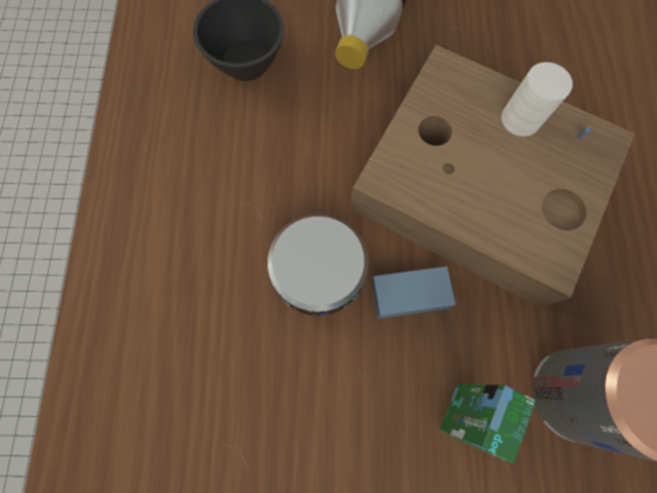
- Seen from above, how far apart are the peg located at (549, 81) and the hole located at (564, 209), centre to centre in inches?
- 3.5 in
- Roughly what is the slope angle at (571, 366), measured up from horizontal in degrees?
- 90 degrees
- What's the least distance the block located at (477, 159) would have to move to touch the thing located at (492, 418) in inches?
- 3.7 in
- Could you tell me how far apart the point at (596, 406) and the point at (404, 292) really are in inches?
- 6.1 in
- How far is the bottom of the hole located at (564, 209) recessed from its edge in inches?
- 0.4 in
